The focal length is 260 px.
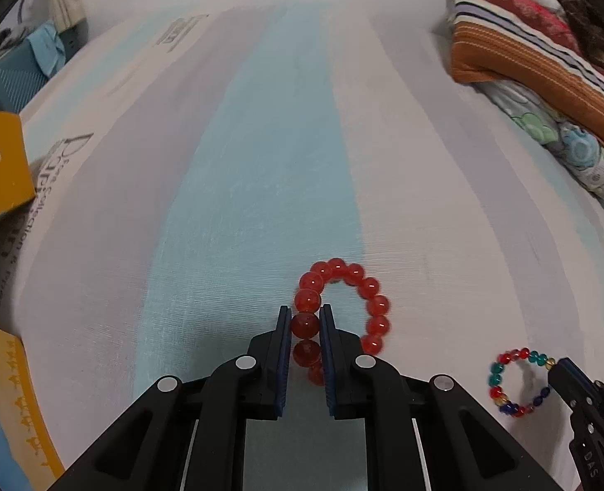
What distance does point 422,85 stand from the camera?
1.246ft

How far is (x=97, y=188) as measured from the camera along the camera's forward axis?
0.599 ft

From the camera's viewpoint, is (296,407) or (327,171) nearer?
(296,407)

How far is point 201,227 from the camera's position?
17.1cm

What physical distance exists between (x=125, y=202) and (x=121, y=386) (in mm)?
145

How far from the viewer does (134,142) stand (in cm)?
21.9

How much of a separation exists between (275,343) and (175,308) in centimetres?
8.4

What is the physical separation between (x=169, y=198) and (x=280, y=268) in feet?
0.356

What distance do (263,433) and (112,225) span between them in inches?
7.30

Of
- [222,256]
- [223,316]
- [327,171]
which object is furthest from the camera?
[327,171]

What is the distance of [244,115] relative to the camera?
0.822 feet

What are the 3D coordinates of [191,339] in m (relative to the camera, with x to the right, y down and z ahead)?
(-0.064, 0.054, 0.130)

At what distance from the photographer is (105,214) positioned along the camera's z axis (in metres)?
0.168

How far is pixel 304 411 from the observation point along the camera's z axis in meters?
0.116

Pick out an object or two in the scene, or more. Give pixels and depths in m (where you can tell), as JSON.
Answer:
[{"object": "striped bed sheet", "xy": [265, 169], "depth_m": 0.207}, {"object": "floral quilt", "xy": [554, 90]}]

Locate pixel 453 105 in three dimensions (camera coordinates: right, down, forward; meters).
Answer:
(0.282, -0.266, 0.362)

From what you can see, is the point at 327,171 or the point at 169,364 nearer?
the point at 169,364

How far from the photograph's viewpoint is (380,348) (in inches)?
5.32
